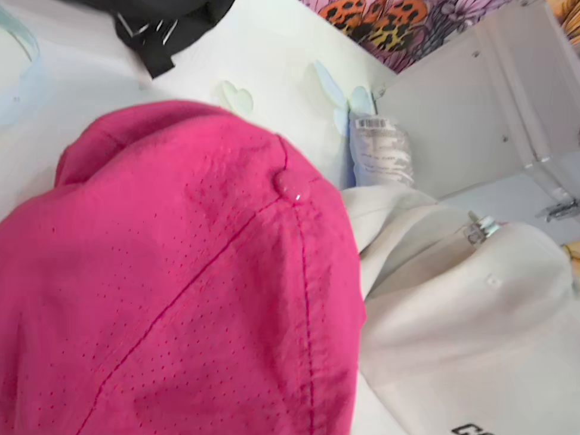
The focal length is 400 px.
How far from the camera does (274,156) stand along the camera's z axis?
7.05 inches

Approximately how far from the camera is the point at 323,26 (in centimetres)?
50.3

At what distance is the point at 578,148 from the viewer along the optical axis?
0.41m

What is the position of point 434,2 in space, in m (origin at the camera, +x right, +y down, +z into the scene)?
(0.163, -0.243, 0.572)

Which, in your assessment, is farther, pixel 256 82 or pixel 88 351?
pixel 256 82

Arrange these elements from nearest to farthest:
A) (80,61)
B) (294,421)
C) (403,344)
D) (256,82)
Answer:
(294,421), (80,61), (403,344), (256,82)

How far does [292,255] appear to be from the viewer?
160 mm

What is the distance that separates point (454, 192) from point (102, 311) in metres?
0.39

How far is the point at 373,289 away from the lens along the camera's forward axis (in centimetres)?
29.3

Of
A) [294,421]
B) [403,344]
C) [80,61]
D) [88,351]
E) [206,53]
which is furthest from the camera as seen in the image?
[206,53]

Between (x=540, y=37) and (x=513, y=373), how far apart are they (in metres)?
0.31

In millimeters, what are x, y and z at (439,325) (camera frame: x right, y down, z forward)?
(85, 62, 275)

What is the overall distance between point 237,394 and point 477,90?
0.41 m

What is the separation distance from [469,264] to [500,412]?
0.279ft

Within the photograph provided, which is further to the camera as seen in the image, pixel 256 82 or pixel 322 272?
pixel 256 82

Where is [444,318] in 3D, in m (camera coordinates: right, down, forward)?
(0.088, 0.059, 0.276)

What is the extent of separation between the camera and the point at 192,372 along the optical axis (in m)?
0.14

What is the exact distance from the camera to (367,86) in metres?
0.55

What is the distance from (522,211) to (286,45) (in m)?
0.30

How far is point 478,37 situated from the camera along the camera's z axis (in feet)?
1.57

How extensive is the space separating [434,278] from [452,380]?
2.29 inches

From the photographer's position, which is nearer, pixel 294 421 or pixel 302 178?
pixel 294 421

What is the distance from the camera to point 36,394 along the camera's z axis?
11.3cm
